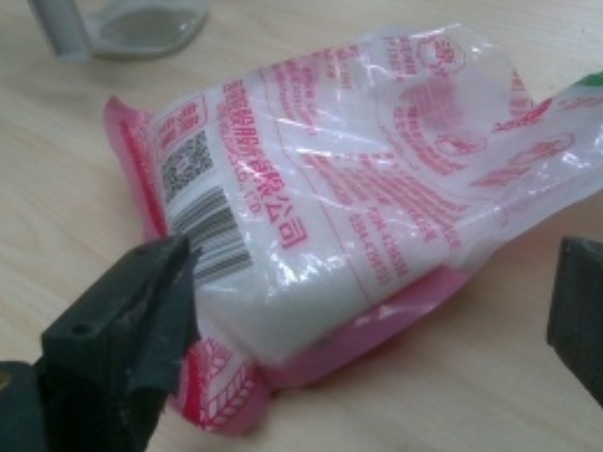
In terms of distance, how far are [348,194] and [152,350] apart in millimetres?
81

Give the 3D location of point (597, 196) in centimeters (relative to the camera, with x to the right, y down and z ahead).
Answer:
(11.7, -1.2, 19.5)

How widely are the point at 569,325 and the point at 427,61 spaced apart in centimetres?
12.9

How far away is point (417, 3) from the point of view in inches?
12.54

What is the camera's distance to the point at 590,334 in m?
0.083

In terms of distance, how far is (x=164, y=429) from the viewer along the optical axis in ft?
0.501

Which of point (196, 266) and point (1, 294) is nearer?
point (196, 266)

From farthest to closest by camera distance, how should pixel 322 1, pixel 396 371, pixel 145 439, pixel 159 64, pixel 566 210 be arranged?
pixel 322 1, pixel 159 64, pixel 566 210, pixel 396 371, pixel 145 439

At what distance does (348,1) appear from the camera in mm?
330

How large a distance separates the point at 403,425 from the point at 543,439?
0.039m

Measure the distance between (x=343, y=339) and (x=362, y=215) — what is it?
3.5 cm

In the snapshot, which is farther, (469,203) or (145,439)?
(469,203)

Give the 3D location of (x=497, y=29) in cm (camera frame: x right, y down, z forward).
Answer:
(11.3, -11.4, 28.7)

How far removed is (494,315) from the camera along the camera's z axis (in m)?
0.166

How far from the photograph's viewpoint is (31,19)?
1.173 feet

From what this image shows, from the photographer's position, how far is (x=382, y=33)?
20.1 cm

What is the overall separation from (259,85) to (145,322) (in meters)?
0.124

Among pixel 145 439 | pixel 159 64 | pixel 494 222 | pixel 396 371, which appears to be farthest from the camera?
pixel 159 64

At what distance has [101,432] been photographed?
67 mm

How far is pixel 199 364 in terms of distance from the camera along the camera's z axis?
0.135m

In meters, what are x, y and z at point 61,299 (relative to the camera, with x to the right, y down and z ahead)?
(-0.089, 0.027, 0.192)

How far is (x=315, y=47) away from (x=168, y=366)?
24.6 cm

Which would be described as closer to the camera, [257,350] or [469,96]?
[257,350]
